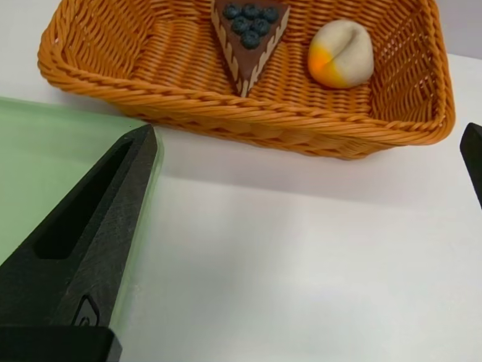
Input: If a text caption were centered exactly between the cake wedge and the bun, on which side of the caption would the cake wedge be: right or left?
Output: left
Input: For someone opposite the camera, to bring the cake wedge closer to the bun, should I say move it to your left or right?
Output: left
